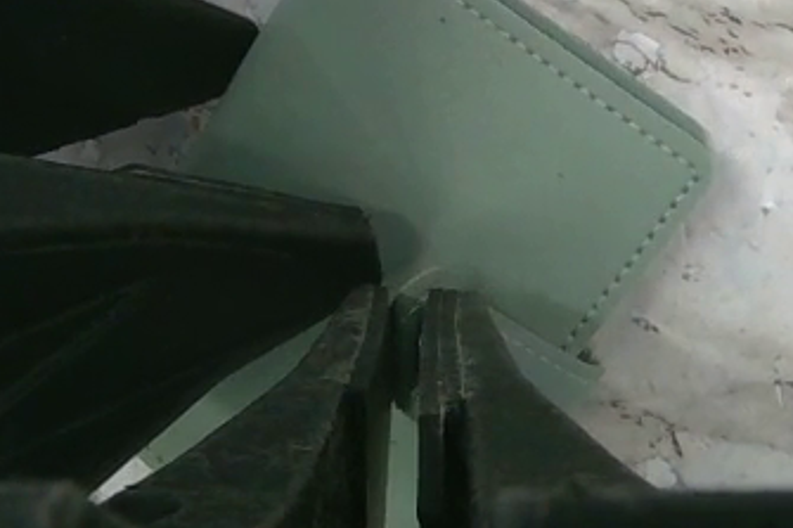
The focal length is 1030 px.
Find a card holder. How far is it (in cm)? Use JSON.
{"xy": [469, 114], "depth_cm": 16.6}
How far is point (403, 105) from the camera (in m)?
0.17
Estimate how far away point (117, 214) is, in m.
0.12
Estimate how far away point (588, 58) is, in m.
0.16
